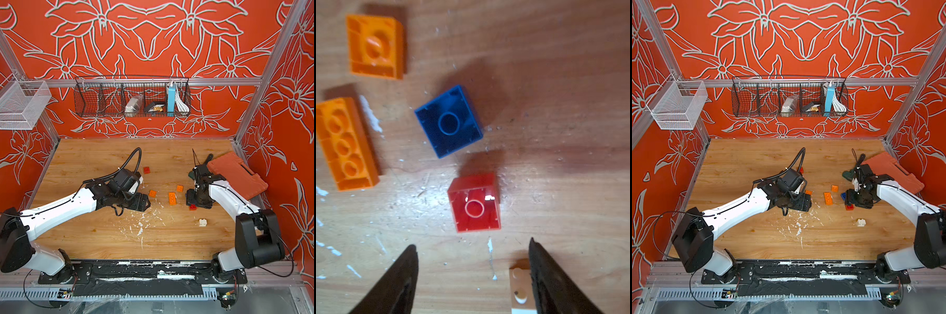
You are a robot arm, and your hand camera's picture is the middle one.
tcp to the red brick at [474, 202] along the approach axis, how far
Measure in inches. 1.4 inches
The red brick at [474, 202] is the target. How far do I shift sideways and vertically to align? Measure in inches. Left by 0.0 inches, up by 0.1 inches
